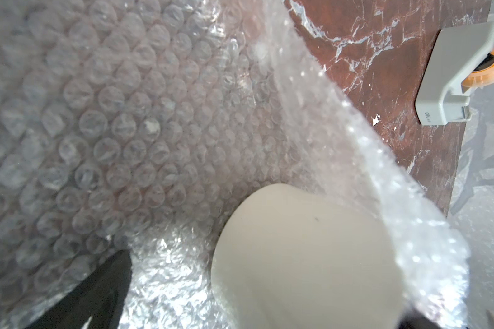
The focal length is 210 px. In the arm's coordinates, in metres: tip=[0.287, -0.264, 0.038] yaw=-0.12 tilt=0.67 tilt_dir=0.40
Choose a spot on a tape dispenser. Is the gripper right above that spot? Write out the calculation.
Tape dispenser: pixel (451, 78)
Spot straight below the gripper: (203, 230)
Gap right in the image ≈ 0.309 m
Gap up in the image ≈ 0.093 m
Image right, in the arm's axes = (cos(yaw), sin(yaw)) = (cos(-0.12), sin(-0.12)) = (0.993, -0.120)
Image up, in the arm's axes = (-sin(yaw), cos(yaw)) = (0.120, 0.993)
Move = gap right × image right + gap up × image up = 0.309 × (0.993, -0.120) + 0.093 × (0.120, 0.993) = (0.318, 0.055) m
Target = tip + move = (0.287, -0.264) + (0.318, 0.055) = (0.605, -0.209) m
Distance to move = √(0.318² + 0.055²) = 0.323 m
Lined up (within 0.02 m)? 0.323 ≥ 0.02, so no
